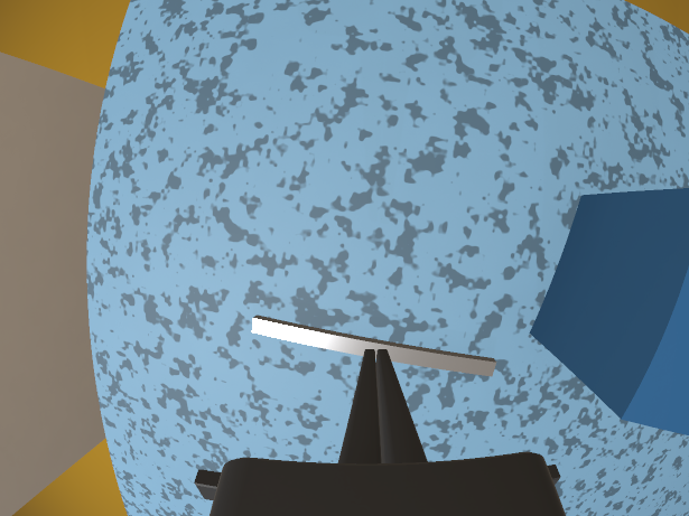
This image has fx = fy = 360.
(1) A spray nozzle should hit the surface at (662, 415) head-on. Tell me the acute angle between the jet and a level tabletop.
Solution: About 90 degrees
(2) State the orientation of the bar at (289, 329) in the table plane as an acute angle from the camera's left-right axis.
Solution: About 9 degrees
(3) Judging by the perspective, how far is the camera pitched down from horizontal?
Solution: About 80 degrees
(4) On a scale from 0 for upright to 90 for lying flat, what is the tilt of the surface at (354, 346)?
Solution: About 89 degrees
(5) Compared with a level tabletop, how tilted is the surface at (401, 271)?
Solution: About 0 degrees
